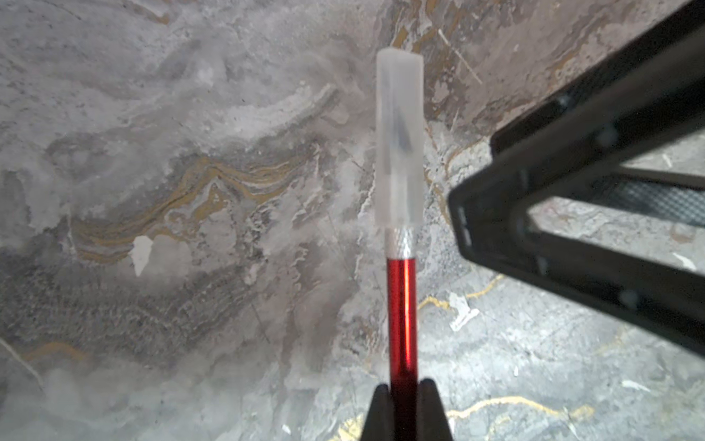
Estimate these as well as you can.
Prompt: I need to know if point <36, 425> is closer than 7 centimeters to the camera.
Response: No

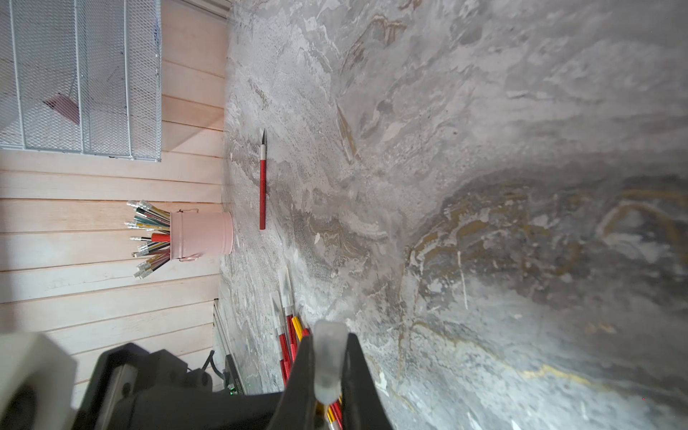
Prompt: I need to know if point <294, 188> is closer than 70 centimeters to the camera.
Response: Yes

